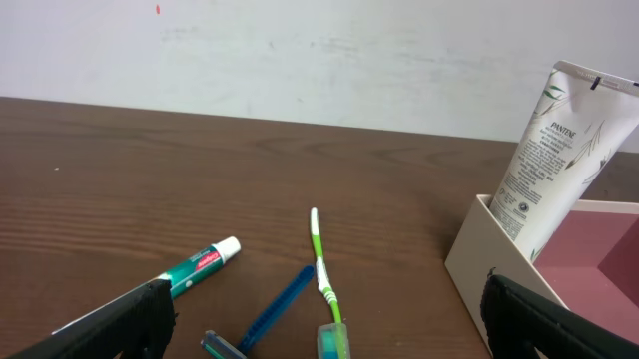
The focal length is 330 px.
Input: to get to the tube near (584, 119), which way does the gripper go and how far on each axis
No need to be exact. Don't use digits.
Output: eighteen centimetres to the right; one centimetre up; fourteen centimetres forward
